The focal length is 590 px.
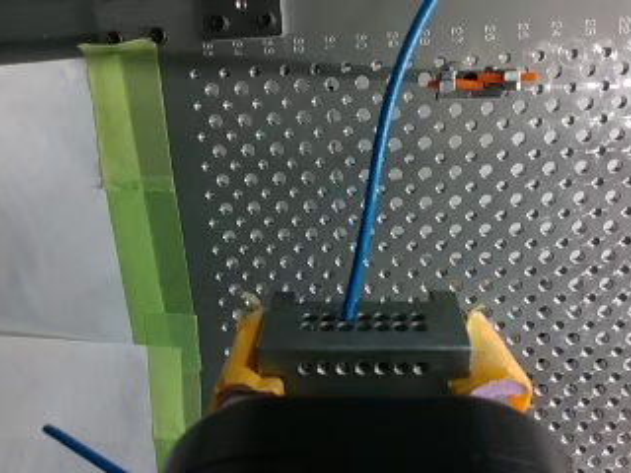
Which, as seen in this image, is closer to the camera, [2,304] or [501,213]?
[501,213]

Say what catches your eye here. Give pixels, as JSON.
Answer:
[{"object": "connector", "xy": [363, 337]}]

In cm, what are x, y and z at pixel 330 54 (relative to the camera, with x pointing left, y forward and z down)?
(-1.0, 38.4, -11.7)

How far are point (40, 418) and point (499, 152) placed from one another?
1.376ft

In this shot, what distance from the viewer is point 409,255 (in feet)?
1.34

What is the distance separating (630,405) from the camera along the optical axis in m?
0.41

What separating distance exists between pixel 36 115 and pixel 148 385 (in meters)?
0.21

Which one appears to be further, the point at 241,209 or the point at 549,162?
the point at 241,209

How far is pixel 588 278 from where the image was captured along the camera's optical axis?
0.40 metres

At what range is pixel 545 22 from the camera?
35.9 cm

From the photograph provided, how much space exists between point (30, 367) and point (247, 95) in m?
0.28

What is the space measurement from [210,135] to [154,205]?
66mm

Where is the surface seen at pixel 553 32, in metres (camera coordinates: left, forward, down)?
(-0.145, 0.360, -0.125)

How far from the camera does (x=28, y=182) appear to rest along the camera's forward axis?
0.44 meters

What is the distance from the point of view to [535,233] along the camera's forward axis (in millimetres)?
392

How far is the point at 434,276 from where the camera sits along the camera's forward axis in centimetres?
41.1

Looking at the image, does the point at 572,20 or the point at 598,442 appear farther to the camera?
the point at 598,442

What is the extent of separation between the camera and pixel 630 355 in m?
0.40
